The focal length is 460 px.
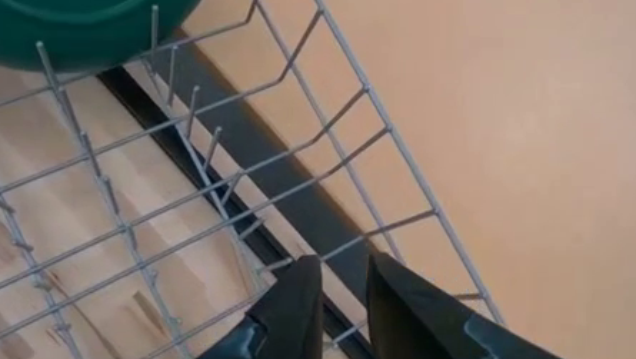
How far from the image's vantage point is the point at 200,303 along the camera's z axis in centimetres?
40.3

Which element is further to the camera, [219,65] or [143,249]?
[219,65]

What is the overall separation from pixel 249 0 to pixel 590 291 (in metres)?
0.506

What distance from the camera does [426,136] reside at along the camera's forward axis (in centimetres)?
53.3

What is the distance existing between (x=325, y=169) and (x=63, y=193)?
24.4cm

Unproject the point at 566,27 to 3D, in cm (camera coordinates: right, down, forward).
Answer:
(33.6, -20.5, 65.7)

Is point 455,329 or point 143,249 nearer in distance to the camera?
point 455,329

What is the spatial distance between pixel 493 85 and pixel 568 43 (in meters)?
0.153

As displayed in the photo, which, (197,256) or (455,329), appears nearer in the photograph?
(455,329)

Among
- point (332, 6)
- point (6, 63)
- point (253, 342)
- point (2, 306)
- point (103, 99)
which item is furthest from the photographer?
point (332, 6)

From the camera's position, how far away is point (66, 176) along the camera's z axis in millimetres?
395

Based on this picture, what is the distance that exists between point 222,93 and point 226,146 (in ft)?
0.182

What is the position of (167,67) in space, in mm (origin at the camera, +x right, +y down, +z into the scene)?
(-145, -107, 450)

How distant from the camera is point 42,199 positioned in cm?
38.3

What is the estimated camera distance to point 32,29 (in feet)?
0.953

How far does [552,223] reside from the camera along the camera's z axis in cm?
55.8

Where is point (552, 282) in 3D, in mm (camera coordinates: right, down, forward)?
(265, 117, 534)

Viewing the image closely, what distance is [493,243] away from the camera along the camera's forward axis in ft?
1.716

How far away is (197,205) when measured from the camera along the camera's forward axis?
426 mm

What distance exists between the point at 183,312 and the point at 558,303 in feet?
1.344

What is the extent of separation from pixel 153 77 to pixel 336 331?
0.928ft

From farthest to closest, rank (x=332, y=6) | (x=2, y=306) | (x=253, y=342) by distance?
(x=332, y=6)
(x=2, y=306)
(x=253, y=342)

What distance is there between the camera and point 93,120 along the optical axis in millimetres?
415
